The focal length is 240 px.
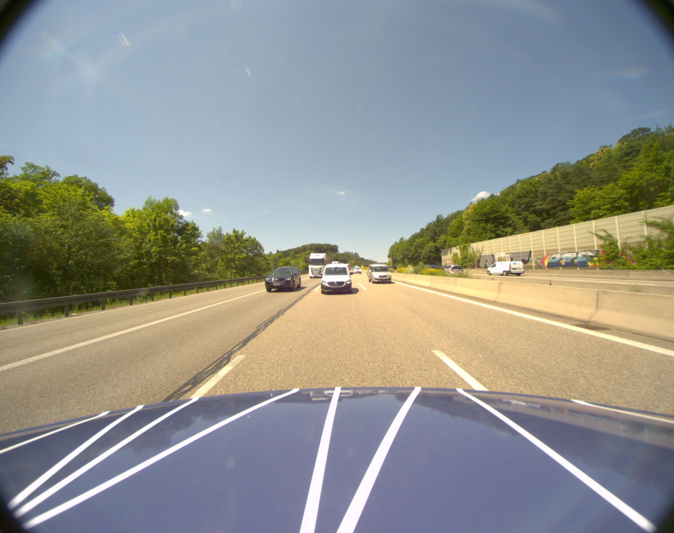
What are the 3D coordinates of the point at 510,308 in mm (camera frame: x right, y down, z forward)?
(6066, 1382, 8338)

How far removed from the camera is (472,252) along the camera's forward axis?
156ft

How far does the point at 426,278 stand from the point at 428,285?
936 mm

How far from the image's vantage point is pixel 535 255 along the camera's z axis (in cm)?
3204

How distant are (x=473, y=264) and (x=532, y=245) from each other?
14.9 meters

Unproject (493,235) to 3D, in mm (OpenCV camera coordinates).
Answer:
(29771, -6499, 45342)

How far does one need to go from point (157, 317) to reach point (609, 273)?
33.5 metres

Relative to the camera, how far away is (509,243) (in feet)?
121

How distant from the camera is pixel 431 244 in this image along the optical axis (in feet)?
254

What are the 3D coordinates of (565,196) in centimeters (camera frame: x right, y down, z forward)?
(4509, -1450, 4707)

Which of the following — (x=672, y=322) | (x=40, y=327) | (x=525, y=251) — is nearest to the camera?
(x=672, y=322)

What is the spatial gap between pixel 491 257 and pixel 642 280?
23.0 metres

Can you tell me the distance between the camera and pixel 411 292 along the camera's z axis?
585 inches

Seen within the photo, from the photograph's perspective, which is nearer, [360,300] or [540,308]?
[540,308]

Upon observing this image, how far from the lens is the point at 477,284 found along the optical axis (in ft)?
35.2

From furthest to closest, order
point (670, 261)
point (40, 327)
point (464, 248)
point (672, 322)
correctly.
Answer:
1. point (464, 248)
2. point (670, 261)
3. point (40, 327)
4. point (672, 322)

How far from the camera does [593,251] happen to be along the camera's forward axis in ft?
80.8

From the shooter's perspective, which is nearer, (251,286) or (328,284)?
(328,284)

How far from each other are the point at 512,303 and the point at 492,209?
46.8m

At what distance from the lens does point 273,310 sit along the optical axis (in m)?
9.58

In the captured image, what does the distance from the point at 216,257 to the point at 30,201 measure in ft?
63.8

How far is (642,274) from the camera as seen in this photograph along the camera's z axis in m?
18.9
